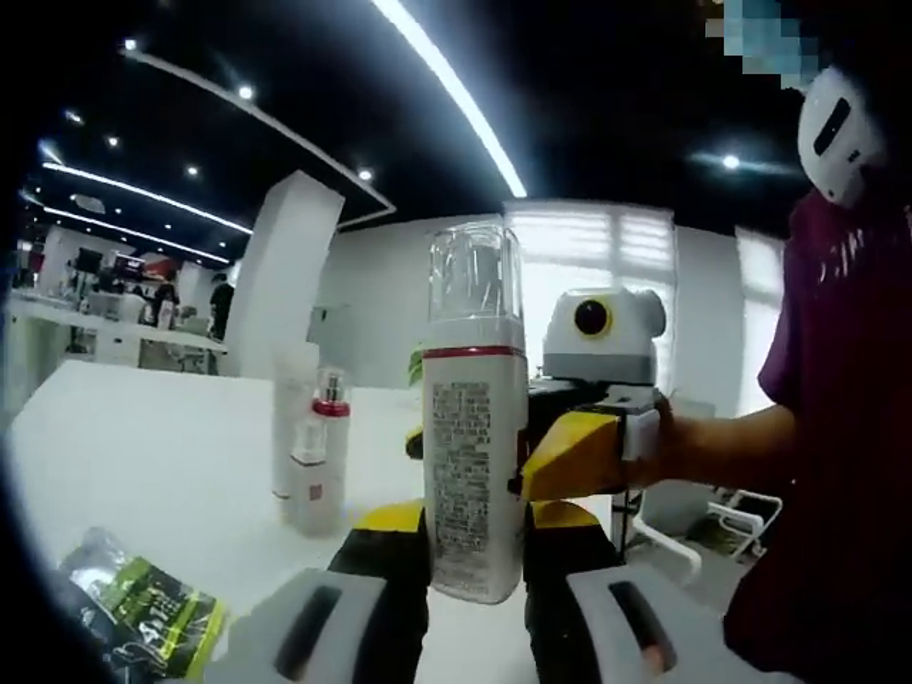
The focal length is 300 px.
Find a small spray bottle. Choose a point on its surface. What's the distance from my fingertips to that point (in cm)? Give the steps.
Where the fingertips would meet: at (462, 476), depth ≈ 12.4 cm
Small spray bottle: at (476, 378), depth ≈ 8.5 cm
Forward = object depth - fingertip depth = 8.5 - 12.4 = -3.9 cm
Right of the fingertips ≈ 0.5 cm
Down from the fingertips ≈ -4.5 cm
Distance = √(forward² + right² + down²) = √((-3.9)² + 0.5² + (-4.5)²) = 6.0 cm
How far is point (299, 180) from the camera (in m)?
2.255
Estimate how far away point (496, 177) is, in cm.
247.9
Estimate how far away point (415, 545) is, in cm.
7.7
